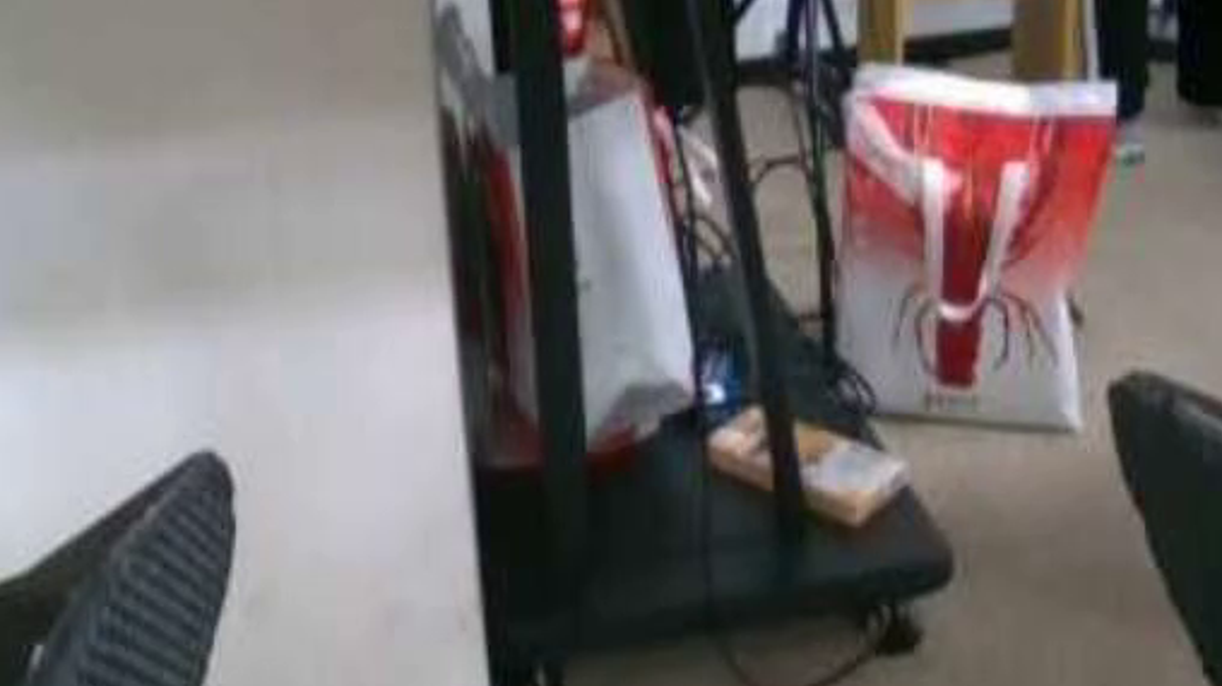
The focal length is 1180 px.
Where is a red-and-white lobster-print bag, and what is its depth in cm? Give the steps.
Pixel: (973, 184)
Endpoints: (843, 237), (1080, 255)
Size in pixels = sqrt((1080 - 843)**2 + (255 - 237)**2) = 238 px
True size ~ 26.5 cm
Depth = focal length * true size / size in pixels = 1180 * 26.5 / 238 = 131.4 cm
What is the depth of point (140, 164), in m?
0.81
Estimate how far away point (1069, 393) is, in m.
1.39
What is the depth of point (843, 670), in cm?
107.8
